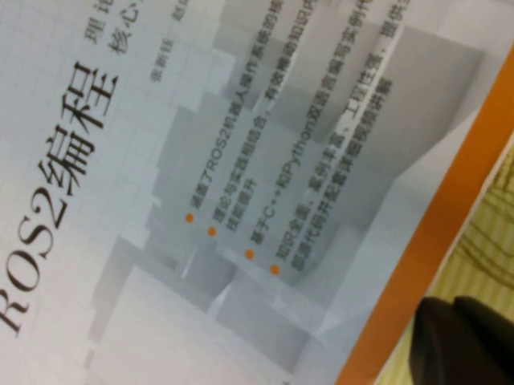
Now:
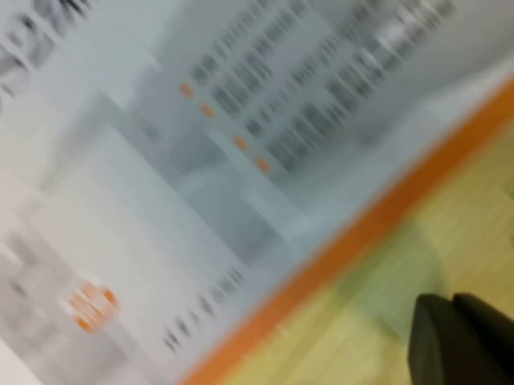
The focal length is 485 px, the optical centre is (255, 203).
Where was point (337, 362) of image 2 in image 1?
out of view
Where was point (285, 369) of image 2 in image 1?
out of view
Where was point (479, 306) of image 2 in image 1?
on the gripper
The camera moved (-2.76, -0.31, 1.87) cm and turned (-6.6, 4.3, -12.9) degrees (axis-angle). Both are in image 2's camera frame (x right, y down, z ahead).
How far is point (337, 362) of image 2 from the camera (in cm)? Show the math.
Match in image 1: out of view, so can't triangulate
Estimated depth ~ 13.3 cm
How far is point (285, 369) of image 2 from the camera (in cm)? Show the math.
Match in image 1: out of view, so can't triangulate
Estimated depth ~ 13.8 cm
